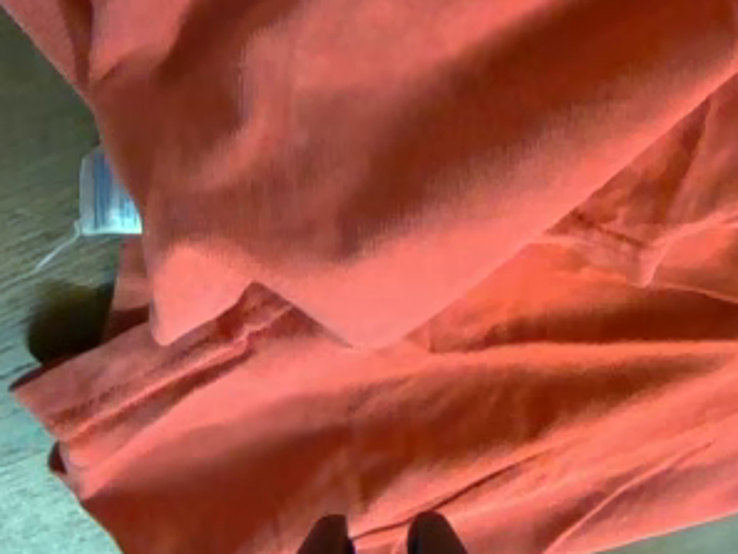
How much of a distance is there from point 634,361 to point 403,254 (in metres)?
0.102

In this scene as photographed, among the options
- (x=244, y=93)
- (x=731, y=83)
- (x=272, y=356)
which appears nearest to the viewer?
(x=244, y=93)

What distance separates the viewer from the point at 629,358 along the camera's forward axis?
0.237 m

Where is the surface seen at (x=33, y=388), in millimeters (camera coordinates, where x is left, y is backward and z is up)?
(87, -211, -29)

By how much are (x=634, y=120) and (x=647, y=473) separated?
0.143 m

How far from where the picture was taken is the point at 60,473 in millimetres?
227

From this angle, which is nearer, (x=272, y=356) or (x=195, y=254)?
(x=195, y=254)

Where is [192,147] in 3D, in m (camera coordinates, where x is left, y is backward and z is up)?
(0.036, -0.165, 0.026)

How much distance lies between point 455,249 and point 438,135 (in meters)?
0.025

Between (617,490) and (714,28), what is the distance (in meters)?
0.160

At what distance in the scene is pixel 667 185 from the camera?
0.198m

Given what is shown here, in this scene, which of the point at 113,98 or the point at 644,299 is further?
the point at 644,299

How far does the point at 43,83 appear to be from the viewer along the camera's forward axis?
0.188 metres

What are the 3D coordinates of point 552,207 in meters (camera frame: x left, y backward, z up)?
(-0.040, -0.176, 0.015)

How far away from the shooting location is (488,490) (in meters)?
0.254

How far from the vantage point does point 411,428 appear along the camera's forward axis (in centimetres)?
23.6

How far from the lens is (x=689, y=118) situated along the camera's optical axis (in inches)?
7.66

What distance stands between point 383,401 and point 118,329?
0.077 metres

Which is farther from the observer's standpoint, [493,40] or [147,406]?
[147,406]

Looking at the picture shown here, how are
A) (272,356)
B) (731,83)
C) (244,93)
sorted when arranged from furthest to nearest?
(272,356) → (731,83) → (244,93)

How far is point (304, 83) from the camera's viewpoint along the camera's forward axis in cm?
16.5

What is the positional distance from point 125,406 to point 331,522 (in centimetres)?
13.9

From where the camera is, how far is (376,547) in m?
0.257
